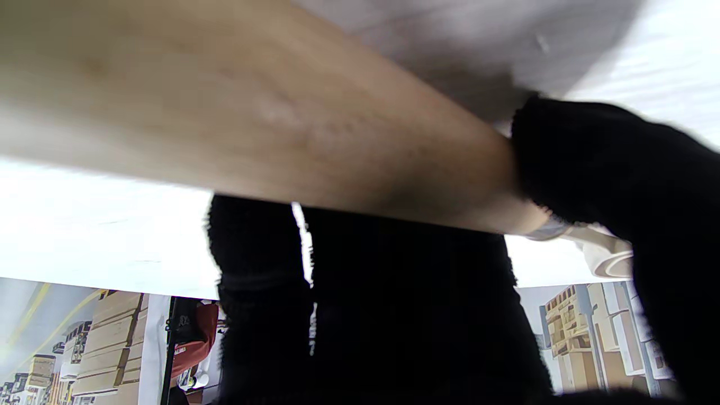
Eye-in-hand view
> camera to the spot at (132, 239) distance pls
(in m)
0.178 metres.
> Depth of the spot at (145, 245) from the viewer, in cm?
19.1 centimetres.
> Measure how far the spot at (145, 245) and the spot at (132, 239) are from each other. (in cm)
1.5 centimetres.
